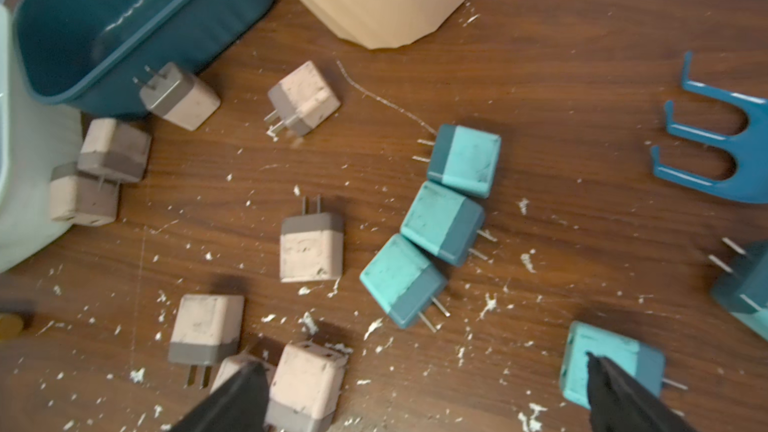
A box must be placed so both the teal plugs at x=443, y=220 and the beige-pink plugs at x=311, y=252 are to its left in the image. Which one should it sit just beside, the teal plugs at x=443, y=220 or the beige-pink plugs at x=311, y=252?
the teal plugs
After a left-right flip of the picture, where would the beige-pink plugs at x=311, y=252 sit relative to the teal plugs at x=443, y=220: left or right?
right
